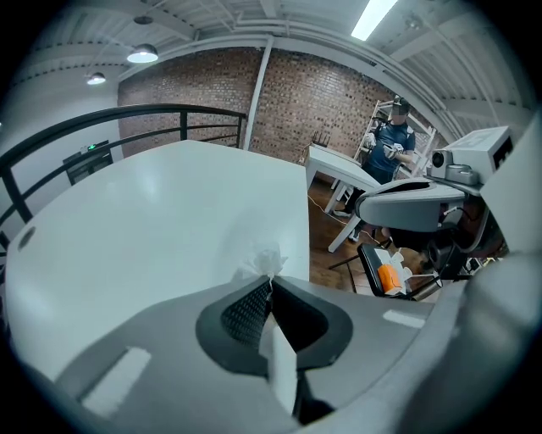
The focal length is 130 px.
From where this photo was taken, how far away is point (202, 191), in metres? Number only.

0.241

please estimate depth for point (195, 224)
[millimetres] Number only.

176

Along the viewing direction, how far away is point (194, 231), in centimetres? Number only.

16.6

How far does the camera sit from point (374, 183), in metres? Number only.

0.747

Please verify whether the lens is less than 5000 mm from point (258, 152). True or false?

true

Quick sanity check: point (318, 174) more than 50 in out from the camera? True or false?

true

